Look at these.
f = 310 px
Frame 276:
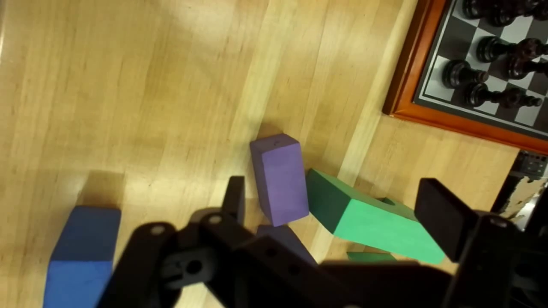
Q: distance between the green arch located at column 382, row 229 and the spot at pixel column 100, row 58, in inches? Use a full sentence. The segment joining the green arch located at column 382, row 229 and the spot at pixel column 100, row 58 has a length of 10.9 inches.
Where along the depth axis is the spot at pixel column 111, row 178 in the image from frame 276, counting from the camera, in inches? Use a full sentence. From the look of it, the spot at pixel column 111, row 178 in the image from frame 276 is 10.5 inches from the camera.
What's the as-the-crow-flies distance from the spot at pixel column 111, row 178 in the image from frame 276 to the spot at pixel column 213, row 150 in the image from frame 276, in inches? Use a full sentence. Measured point to point, the spot at pixel column 111, row 178 in the image from frame 276 and the spot at pixel column 213, row 150 in the image from frame 276 are 3.5 inches apart.
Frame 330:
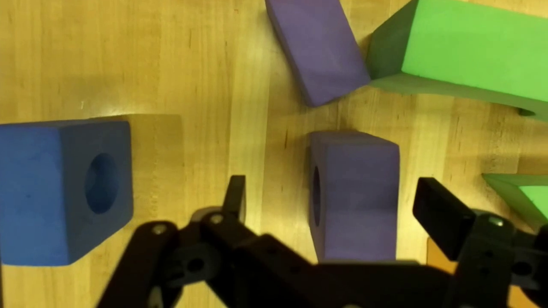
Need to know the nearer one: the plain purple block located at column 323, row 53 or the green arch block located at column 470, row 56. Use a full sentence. Of the plain purple block located at column 323, row 53 and the green arch block located at column 470, row 56, nearest the camera position is the green arch block.
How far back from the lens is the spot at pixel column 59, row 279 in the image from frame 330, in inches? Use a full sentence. The camera is separated from the spot at pixel column 59, row 279 in the image from frame 330 by 9.9 inches.
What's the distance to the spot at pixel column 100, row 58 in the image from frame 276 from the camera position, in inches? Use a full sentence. Relative to the camera, the spot at pixel column 100, row 58 in the image from frame 276 sits at a depth of 9.4 inches.
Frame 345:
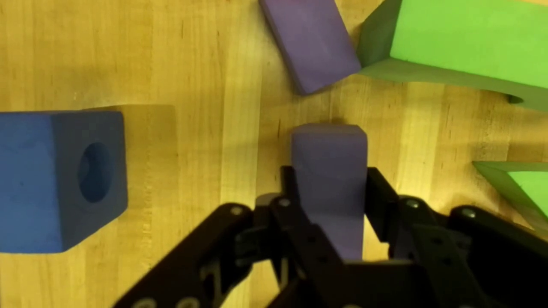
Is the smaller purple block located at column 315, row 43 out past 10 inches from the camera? no
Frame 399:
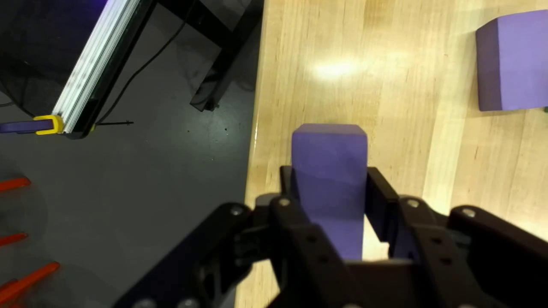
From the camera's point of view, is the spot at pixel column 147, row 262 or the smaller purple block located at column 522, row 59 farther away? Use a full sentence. Of the pair the smaller purple block located at column 522, row 59 and the spot at pixel column 147, row 262, the one farther out is the spot at pixel column 147, row 262.
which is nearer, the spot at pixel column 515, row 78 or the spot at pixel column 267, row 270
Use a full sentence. Of the spot at pixel column 515, row 78 and the spot at pixel column 267, row 270, the camera is closer to the spot at pixel column 515, row 78.
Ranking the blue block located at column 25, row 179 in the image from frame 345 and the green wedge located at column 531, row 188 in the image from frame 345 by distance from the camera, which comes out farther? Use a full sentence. From the camera's viewpoint, the farther of the blue block located at column 25, row 179 in the image from frame 345 and the green wedge located at column 531, row 188 in the image from frame 345 is the green wedge.
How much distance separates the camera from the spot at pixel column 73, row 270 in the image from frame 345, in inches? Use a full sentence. The depth at the spot at pixel column 73, row 270 in the image from frame 345 is 10.0 inches.
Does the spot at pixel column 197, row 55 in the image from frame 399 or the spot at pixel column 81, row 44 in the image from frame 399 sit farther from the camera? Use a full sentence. Looking at the spot at pixel column 197, row 55 in the image from frame 399 and the spot at pixel column 81, row 44 in the image from frame 399, the one further back is the spot at pixel column 197, row 55 in the image from frame 399.
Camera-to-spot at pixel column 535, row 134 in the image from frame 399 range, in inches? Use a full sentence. The distance between the lens and the spot at pixel column 535, row 134 in the image from frame 399 is 11.6 inches.
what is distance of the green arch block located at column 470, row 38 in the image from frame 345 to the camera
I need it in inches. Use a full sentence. The range from the camera to the green arch block located at column 470, row 38 in the image from frame 345 is 6.0 inches.
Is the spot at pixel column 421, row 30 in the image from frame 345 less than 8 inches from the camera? yes
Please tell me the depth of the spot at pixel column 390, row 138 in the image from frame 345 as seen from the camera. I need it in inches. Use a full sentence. The spot at pixel column 390, row 138 in the image from frame 345 lies at roughly 9.4 inches from the camera.
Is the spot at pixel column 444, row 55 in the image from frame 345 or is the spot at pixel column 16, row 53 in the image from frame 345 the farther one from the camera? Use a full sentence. Comparing the spot at pixel column 444, row 55 in the image from frame 345 with the spot at pixel column 16, row 53 in the image from frame 345, the object at greater depth is the spot at pixel column 16, row 53 in the image from frame 345.
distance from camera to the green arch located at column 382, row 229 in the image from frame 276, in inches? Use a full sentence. Along the camera's viewing axis, the green arch located at column 382, row 229 in the image from frame 276 is 11.5 inches out.
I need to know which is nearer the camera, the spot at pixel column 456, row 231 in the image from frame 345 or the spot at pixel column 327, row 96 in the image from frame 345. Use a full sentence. The spot at pixel column 456, row 231 in the image from frame 345 and the spot at pixel column 327, row 96 in the image from frame 345 differ in depth, and the closer of them is the spot at pixel column 456, row 231 in the image from frame 345.
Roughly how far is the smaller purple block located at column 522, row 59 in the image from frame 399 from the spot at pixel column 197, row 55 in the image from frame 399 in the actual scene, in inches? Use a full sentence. The direct distance between the smaller purple block located at column 522, row 59 in the image from frame 399 and the spot at pixel column 197, row 55 in the image from frame 399 works out to 49.4 inches.
